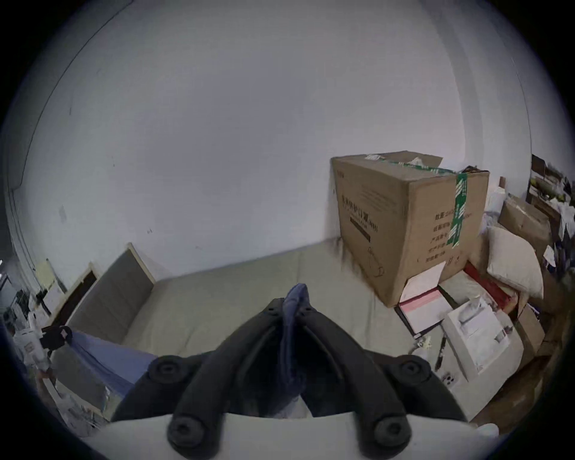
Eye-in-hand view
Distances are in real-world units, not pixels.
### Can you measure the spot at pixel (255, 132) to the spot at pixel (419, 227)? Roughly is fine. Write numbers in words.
Eight hundred twenty-four millimetres.

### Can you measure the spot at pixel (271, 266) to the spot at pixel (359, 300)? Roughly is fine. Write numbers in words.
Five hundred thirty-four millimetres.

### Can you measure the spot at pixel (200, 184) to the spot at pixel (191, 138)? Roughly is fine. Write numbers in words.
Two hundred sixty-seven millimetres.

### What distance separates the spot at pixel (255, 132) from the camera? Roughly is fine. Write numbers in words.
Seven hundred seventy-two millimetres.

